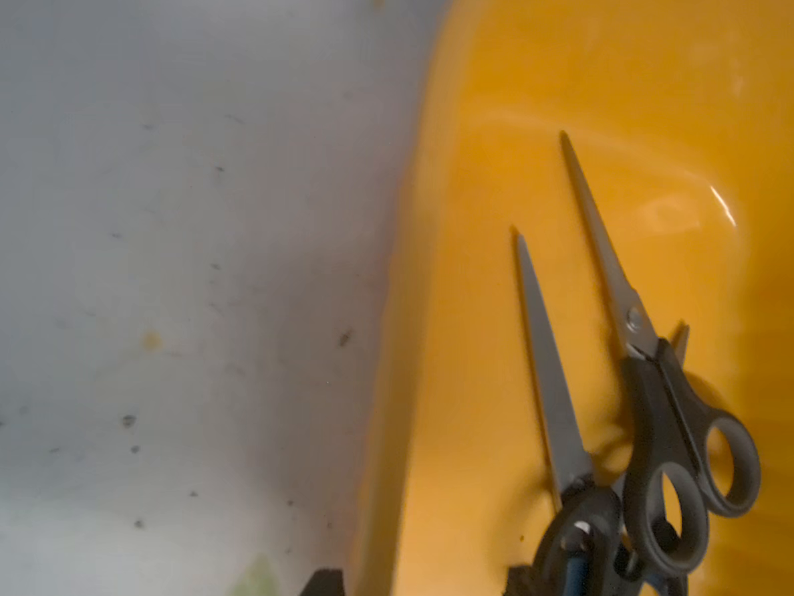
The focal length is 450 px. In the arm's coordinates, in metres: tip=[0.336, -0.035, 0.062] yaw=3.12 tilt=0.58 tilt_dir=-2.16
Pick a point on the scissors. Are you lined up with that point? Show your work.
Scissors: at (676, 419)
Where the gripper would land: (377, 488)
Gap right in the image ≈ 0.097 m
Gap up in the image ≈ 0.016 m
Image right, in the arm's axes = (cos(yaw), sin(yaw)) = (cos(3.12), sin(3.12)) = (-1.000, 0.022)
Image up, in the arm's axes = (-sin(yaw), cos(yaw)) = (-0.022, -1.000)
Move = gap right × image right + gap up × image up = 0.097 × (-1.000, 0.022) + 0.016 × (-0.022, -1.000) = (-0.097, -0.014) m
New position = tip + move = (0.336, -0.035) + (-0.097, -0.014) = (0.239, -0.049) m
Length of the move = √((-0.097)² + (-0.014)²) = 0.098 m
Lined up (within 0.02 m)? 0.098 ≥ 0.02, so no
